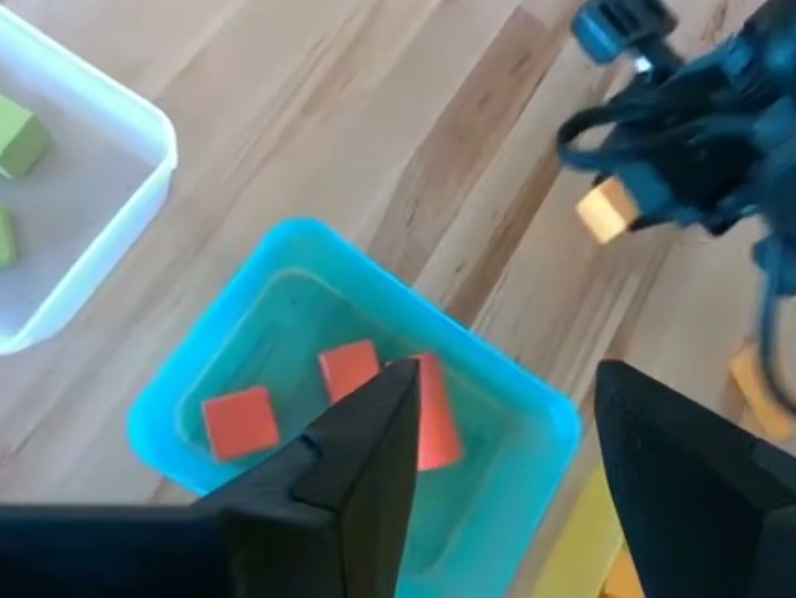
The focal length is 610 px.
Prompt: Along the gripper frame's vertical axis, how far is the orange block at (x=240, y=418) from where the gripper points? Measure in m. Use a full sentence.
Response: The TCP, moving up or down in the gripper frame to center on the orange block at (x=240, y=418), needs to go 0.107 metres down.

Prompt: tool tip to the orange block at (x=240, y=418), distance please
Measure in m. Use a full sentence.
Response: The orange block at (x=240, y=418) is located 0.225 metres from the end effector's fingertips.

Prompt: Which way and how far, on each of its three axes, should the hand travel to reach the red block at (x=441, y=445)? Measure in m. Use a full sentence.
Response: Using the gripper's own axes, the move from the fingertips to the red block at (x=441, y=445) is 0.023 metres left, 0.138 metres down and 0.182 metres forward.

